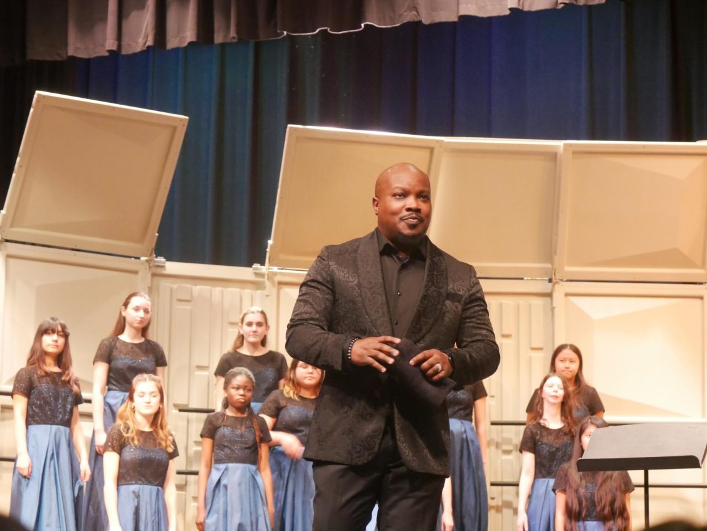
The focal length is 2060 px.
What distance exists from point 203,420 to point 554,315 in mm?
2021

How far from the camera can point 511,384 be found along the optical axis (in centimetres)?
1164

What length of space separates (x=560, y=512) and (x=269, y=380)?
1.89m

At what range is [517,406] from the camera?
11620 millimetres

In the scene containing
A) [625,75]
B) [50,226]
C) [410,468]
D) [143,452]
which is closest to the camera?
[410,468]

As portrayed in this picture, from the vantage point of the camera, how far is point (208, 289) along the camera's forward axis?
454 inches

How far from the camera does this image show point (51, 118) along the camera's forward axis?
10.2 m

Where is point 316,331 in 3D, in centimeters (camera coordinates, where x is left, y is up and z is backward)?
(8, -14, -435)

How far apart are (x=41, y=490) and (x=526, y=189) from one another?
11.7 ft

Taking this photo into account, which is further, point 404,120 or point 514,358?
point 404,120

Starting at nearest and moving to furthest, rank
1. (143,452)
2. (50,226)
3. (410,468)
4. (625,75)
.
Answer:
(410,468) < (143,452) < (50,226) < (625,75)

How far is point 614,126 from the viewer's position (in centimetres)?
1320

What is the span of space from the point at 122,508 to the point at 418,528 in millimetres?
4765

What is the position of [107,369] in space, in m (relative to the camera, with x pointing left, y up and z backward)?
(1.18, -0.50, -9.88)

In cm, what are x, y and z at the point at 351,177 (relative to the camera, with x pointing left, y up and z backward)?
(1, 48, -1126)

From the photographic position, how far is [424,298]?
4.41m

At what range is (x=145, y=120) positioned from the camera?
35.1 feet

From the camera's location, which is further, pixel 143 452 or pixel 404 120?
pixel 404 120

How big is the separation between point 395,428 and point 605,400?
7.21 meters

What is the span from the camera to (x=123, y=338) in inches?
396

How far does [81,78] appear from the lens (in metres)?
14.2

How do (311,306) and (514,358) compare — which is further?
(514,358)

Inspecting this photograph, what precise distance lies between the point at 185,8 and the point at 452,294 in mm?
7506
